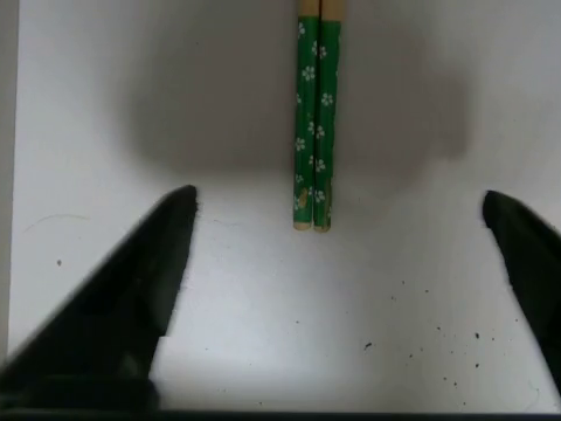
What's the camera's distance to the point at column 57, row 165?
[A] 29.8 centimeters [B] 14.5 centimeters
[B]
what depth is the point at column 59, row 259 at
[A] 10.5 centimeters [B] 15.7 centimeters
[B]
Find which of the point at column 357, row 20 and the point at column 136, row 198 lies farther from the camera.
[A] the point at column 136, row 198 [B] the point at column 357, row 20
[A]
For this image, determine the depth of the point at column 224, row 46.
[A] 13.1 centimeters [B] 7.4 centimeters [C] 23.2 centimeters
[A]
